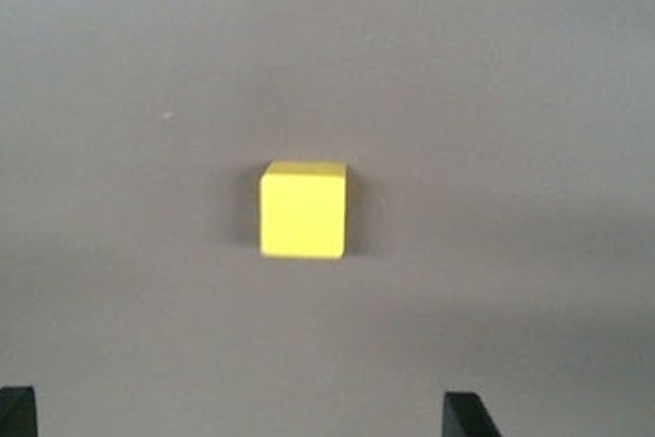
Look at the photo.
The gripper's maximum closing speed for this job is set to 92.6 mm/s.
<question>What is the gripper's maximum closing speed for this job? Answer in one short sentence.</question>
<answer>The maximum closing speed is 92.6 mm/s.</answer>
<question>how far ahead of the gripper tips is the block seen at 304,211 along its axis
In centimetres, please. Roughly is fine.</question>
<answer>26 cm.</answer>
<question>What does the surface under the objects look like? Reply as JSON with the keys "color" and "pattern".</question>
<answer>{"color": "grey", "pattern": "plain"}</answer>
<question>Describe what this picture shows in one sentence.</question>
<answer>A single yellow block sits on a plain grey surface, with two black gripper fingertips showing at the bottom edge.</answer>
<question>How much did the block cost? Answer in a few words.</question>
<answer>Can't tell from the photo.</answer>
